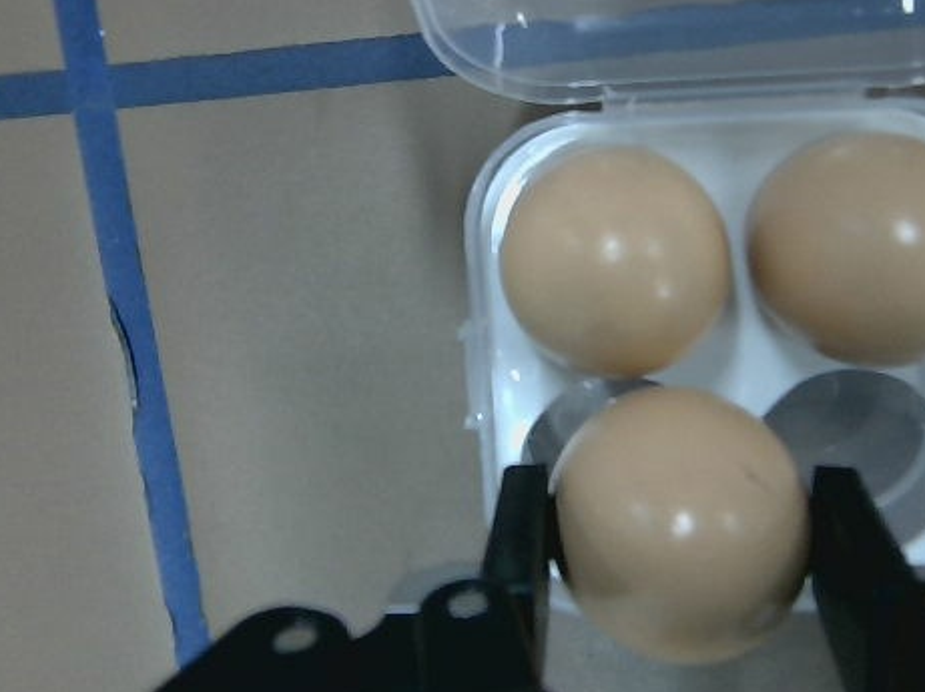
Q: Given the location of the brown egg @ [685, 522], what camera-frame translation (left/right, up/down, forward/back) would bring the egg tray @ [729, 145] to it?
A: left 0.5 in, down 2.3 in, back 1.6 in
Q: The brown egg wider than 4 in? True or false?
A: false
